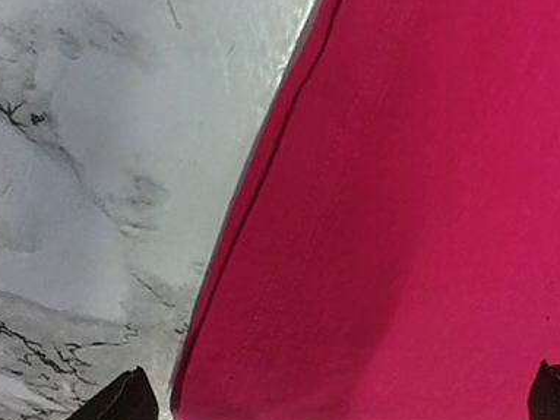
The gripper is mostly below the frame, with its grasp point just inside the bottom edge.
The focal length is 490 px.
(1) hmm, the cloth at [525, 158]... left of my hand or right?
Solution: Right
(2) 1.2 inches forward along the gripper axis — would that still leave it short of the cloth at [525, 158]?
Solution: Yes
